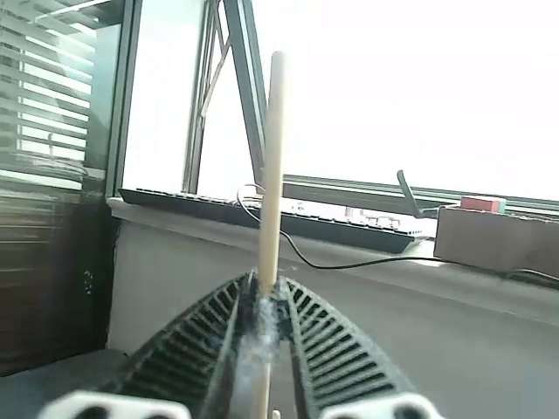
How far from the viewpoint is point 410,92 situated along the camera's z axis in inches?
29.03

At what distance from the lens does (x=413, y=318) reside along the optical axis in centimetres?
41.3

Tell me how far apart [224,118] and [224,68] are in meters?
0.103

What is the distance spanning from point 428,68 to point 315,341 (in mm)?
718

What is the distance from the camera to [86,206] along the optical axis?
25.70 inches

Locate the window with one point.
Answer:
(393, 87)

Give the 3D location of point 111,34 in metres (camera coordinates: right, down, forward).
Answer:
(-0.292, -0.287, 0.646)

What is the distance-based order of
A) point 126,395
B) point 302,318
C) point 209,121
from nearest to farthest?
1. point 126,395
2. point 302,318
3. point 209,121

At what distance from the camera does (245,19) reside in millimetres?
821

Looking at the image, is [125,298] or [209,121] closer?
[125,298]

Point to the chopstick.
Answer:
(272,158)

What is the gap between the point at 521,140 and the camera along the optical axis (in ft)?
2.181

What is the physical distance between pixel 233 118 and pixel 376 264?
58.7 centimetres

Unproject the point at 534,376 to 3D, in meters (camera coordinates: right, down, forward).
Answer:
(0.220, 0.150, 0.354)

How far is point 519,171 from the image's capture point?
26.89 inches

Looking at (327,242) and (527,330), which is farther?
(327,242)

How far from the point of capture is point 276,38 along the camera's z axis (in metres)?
0.854

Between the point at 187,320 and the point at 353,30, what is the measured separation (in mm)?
775

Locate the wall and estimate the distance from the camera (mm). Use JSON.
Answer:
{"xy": [174, 262], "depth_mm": 612}

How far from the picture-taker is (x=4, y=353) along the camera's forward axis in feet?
1.944
